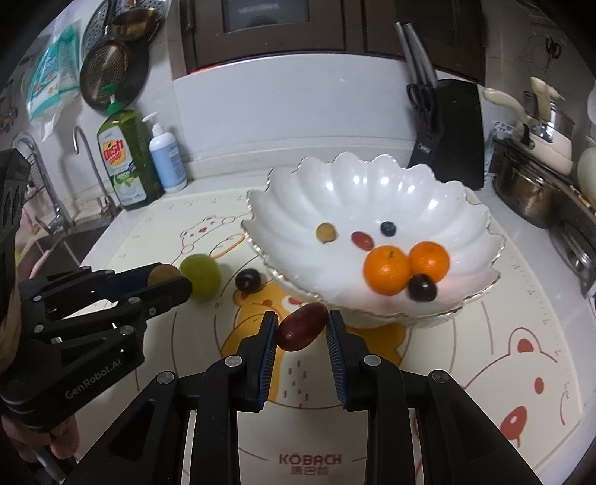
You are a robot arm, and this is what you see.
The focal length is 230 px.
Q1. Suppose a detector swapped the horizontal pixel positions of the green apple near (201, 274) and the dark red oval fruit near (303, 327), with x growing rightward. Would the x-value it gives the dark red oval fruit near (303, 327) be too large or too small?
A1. too small

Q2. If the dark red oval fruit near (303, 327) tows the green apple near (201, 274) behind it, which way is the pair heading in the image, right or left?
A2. right

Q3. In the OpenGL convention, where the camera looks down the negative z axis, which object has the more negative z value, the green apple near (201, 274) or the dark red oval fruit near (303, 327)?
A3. the green apple

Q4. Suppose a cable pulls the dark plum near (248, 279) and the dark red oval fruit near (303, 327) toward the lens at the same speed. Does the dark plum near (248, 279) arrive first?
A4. no

